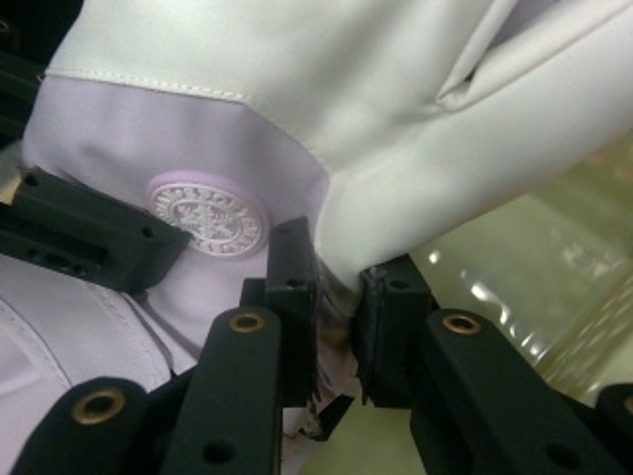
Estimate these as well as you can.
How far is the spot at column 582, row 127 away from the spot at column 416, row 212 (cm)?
2.9 centimeters
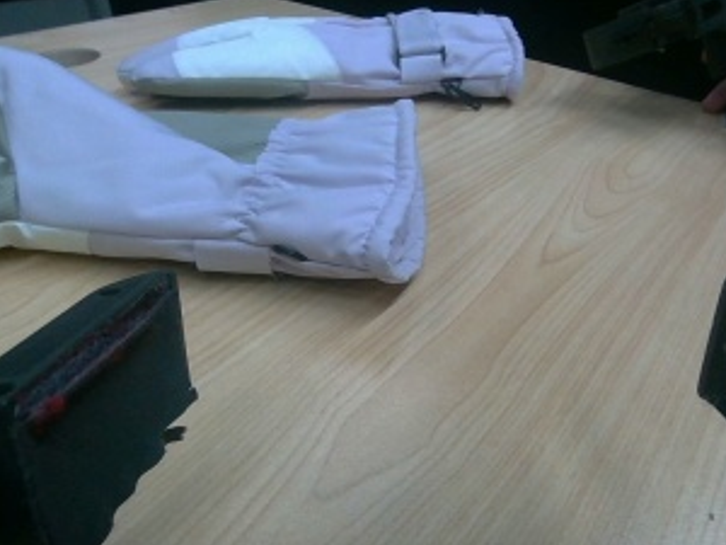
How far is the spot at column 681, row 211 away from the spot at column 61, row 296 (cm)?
26.6 centimeters
